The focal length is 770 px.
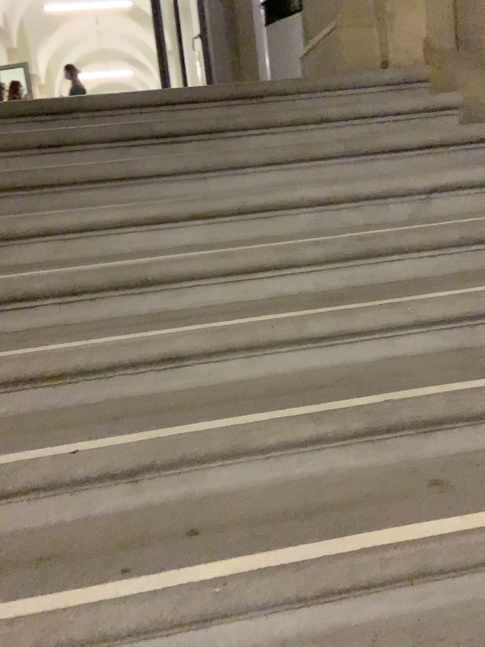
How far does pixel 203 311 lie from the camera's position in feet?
6.79

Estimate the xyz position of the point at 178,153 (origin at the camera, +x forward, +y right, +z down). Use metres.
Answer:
(2.81, -0.23, -0.63)

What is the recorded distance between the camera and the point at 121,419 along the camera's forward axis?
1.74 meters

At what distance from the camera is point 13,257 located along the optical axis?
230cm

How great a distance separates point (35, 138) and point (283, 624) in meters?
2.25

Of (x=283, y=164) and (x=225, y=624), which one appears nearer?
(x=225, y=624)

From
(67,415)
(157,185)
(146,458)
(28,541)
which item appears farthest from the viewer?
(157,185)

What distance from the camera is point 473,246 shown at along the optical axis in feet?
7.55

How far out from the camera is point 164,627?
4.40ft

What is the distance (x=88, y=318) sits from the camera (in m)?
2.06

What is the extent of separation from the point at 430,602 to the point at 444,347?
74 cm

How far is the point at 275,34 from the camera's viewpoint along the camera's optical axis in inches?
187

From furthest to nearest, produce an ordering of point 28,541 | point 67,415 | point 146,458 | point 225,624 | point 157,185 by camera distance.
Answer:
point 157,185
point 67,415
point 146,458
point 28,541
point 225,624

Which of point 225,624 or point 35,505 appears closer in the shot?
point 225,624

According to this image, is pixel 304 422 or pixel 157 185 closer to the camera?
pixel 304 422

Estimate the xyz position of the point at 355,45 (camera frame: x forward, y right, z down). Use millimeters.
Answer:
(3594, 538, -1331)

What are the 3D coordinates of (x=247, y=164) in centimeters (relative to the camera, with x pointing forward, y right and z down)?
(272, 2, -57)

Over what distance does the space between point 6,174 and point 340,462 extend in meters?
1.71

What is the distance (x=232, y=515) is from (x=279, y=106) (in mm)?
2116

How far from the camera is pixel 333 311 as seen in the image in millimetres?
1990

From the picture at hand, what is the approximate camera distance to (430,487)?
1565mm

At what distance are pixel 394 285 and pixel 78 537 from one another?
43.2 inches

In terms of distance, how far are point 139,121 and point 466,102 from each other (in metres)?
1.34
